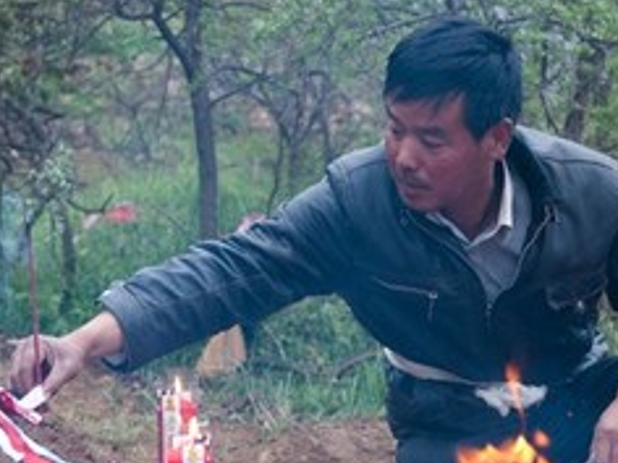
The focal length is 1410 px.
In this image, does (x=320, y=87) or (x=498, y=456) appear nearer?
(x=498, y=456)

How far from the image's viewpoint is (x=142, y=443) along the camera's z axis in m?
5.79

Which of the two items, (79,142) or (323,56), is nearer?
(323,56)

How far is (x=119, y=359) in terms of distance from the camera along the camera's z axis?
3.66 m

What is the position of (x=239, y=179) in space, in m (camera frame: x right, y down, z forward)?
(-0.43, -0.32, 8.86)

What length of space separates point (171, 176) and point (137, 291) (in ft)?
16.9

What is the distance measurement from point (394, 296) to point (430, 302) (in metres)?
0.12

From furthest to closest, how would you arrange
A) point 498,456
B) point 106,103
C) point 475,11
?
point 106,103
point 475,11
point 498,456

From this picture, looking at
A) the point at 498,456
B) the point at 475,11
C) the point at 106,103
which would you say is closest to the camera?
the point at 498,456

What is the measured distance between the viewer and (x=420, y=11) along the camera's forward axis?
22.9 feet

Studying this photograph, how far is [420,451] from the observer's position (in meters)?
4.52

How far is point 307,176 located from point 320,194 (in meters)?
3.74

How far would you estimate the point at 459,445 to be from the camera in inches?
177

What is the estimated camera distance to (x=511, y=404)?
4.42 m

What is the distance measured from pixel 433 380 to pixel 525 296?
426 millimetres

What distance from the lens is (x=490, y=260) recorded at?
4.23m

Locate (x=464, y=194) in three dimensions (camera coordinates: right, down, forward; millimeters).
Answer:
(457, -108, 4110)

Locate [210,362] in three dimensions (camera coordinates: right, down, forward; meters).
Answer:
(-0.47, 0.63, 6.85)

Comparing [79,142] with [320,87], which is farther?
[79,142]

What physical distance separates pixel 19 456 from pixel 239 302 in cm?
74

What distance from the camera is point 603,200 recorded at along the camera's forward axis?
4260 millimetres

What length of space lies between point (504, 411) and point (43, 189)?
3.26m

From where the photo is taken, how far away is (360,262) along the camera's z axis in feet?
14.0
